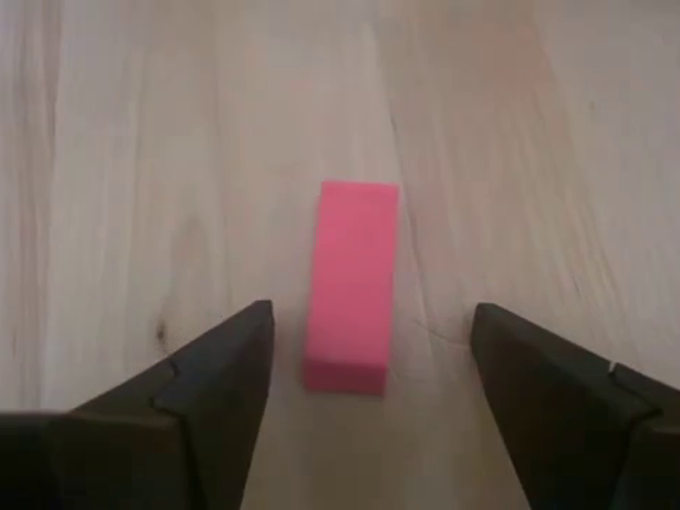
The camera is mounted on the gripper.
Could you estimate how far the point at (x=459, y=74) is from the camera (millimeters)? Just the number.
122
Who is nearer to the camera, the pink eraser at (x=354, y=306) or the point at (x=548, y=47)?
pink eraser at (x=354, y=306)
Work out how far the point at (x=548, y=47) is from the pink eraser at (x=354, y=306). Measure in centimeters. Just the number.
8.9
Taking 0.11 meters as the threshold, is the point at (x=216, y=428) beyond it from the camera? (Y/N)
N
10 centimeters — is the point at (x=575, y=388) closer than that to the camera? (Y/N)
Y
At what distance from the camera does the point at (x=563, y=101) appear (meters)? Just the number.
0.120
